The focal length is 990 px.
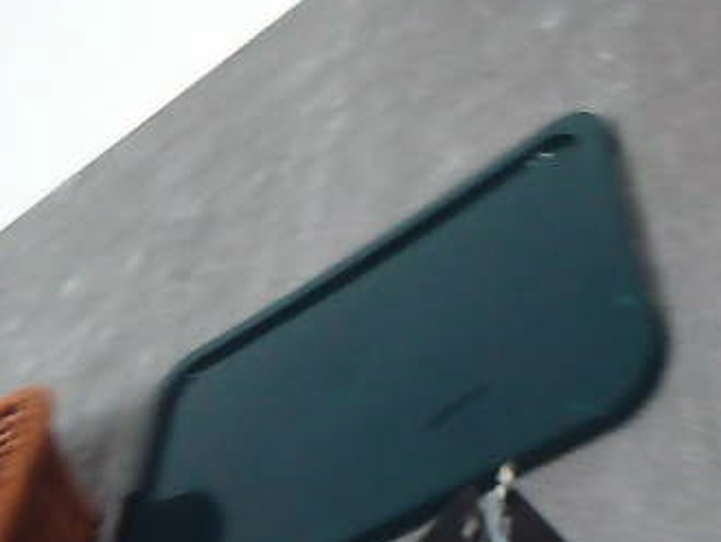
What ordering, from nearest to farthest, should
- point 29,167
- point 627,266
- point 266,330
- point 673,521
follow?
point 673,521 → point 627,266 → point 266,330 → point 29,167

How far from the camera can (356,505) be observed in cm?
34.7

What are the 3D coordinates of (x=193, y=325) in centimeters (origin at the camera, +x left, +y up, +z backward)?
(8.9, -3.0, -55.1)

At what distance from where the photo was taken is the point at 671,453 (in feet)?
0.904

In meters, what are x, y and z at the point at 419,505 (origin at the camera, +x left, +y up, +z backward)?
(-0.019, -0.078, -0.327)

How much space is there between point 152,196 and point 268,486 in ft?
1.285

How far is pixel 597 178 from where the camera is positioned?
0.370 meters

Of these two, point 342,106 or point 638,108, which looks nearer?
point 638,108

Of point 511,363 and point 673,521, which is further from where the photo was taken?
point 511,363

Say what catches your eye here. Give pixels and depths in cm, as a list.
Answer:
- dark tray (408, 376): 37.6 cm

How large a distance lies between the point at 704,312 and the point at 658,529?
0.243 ft

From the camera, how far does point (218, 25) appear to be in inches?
32.16

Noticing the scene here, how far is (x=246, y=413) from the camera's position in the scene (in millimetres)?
439

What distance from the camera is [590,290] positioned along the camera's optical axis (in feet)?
1.102

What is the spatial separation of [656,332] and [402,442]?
0.102 meters

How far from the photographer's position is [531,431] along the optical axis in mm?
312

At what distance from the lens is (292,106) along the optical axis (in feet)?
2.187

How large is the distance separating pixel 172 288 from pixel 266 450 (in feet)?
0.719
